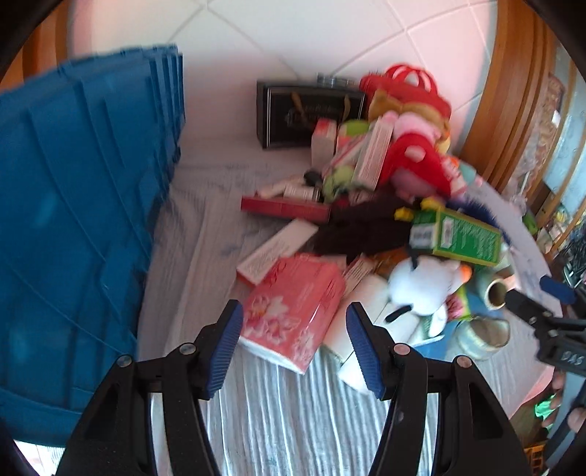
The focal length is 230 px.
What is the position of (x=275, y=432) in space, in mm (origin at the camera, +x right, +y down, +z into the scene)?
(-18, 201, 182)

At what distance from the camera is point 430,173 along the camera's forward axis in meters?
0.246

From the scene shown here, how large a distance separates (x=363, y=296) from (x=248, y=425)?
0.198m

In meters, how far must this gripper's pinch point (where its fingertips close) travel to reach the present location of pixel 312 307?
0.082

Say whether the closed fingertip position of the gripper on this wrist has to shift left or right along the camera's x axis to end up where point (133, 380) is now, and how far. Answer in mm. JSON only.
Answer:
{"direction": "left", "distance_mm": 54}

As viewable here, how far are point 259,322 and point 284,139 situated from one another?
485mm

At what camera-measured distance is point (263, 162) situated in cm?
50.8

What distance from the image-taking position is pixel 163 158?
27.0cm

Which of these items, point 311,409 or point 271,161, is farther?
point 271,161

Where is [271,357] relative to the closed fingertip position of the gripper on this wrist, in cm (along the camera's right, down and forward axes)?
(-2.1, 7.6, 7.5)

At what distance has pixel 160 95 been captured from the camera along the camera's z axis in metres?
0.224

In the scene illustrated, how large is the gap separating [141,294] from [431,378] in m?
0.333

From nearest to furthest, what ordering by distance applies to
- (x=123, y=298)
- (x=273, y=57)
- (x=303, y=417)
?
(x=123, y=298) < (x=303, y=417) < (x=273, y=57)

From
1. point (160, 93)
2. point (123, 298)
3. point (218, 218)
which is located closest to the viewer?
point (123, 298)

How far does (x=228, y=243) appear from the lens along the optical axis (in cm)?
34.5

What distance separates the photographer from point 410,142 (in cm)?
26.3

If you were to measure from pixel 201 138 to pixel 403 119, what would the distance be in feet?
1.858

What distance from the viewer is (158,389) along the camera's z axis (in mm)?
60

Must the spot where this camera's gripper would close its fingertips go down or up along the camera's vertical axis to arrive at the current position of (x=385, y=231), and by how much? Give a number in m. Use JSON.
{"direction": "up", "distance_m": 0.056}

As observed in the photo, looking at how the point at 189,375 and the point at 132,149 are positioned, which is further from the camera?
the point at 132,149

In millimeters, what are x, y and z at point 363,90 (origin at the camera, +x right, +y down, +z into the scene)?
(194, -430, 486)

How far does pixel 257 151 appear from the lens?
0.547 m

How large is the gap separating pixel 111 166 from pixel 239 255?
0.225 m

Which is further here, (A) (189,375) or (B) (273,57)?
(B) (273,57)

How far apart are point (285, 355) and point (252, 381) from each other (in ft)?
0.274

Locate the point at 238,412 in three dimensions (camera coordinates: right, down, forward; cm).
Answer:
(-5.9, 18.2, 19.3)

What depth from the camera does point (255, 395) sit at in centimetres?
20.9
